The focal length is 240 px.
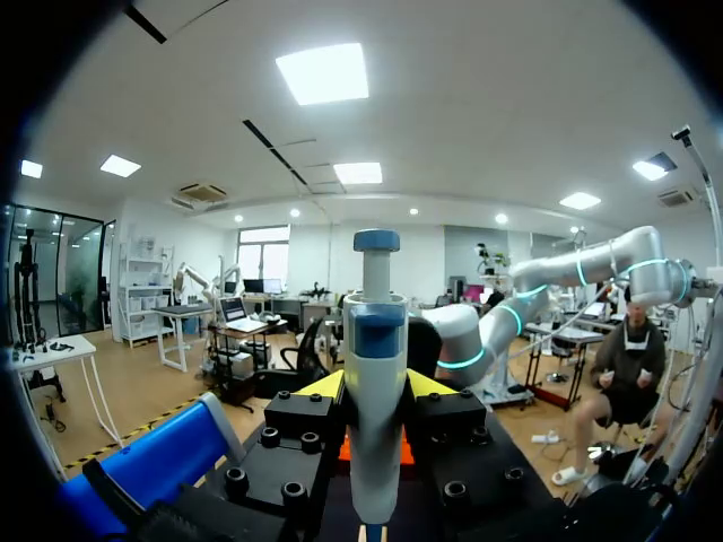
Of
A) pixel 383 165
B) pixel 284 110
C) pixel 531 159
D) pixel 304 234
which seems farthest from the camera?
pixel 304 234

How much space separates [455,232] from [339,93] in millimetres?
4557

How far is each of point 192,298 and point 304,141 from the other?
2.596 m

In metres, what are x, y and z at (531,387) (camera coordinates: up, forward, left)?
(-1.157, 2.027, -1.729)

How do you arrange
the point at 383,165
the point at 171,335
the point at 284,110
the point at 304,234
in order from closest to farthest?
the point at 284,110
the point at 383,165
the point at 171,335
the point at 304,234

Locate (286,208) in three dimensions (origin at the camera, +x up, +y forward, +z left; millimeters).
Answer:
(1424, 4248, 1675)

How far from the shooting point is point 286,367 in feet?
9.579

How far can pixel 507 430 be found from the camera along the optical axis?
1443mm

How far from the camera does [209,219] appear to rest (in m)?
4.474

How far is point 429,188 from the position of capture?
11.388 ft

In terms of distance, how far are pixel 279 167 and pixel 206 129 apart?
1.232 m

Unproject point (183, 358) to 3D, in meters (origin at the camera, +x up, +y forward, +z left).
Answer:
(-0.928, 2.131, 2.311)

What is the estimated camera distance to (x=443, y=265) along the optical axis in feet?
17.621

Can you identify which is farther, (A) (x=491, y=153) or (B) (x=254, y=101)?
(A) (x=491, y=153)

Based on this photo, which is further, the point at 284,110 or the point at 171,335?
the point at 171,335

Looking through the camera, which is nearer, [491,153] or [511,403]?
[511,403]

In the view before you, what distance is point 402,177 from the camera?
3160 mm

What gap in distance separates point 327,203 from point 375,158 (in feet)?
5.709

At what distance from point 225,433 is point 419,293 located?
5.280 meters

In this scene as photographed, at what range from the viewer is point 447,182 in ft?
10.442

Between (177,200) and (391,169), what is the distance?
372.9cm

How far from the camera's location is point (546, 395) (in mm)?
1781

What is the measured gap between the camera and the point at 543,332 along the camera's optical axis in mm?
1932
